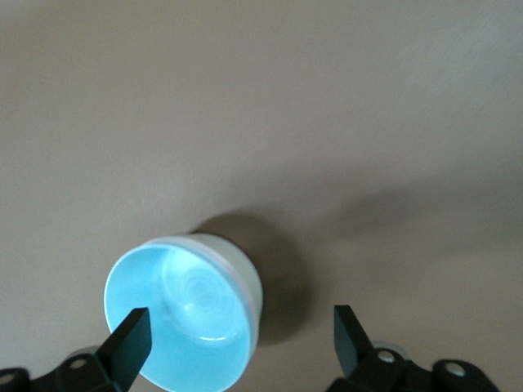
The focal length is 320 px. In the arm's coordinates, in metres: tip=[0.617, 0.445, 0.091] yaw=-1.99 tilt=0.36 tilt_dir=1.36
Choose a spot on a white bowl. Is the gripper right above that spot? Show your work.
White bowl: at (247, 277)
Going straight down, the gripper lands at: (288, 252)
Gap right in the image ≈ -0.023 m
Gap up in the image ≈ -0.010 m
Image right, in the arm's axes = (cos(yaw), sin(yaw)) = (cos(-1.99), sin(-1.99)) = (-0.407, -0.913)
Image up, in the arm's axes = (-sin(yaw), cos(yaw)) = (0.913, -0.407)
Move = gap right * image right + gap up * image up = -0.023 * (-0.407, -0.913) + (-0.010) * (0.913, -0.407) = (0.000, 0.025) m
Target = tip + move = (0.617, 0.445) + (0.000, 0.025) = (0.617, 0.470) m
Length of the move = sqrt(0.000^2 + 0.025^2) = 0.025 m
Lined up (within 0.02 m)? 0.025 >= 0.02, so no
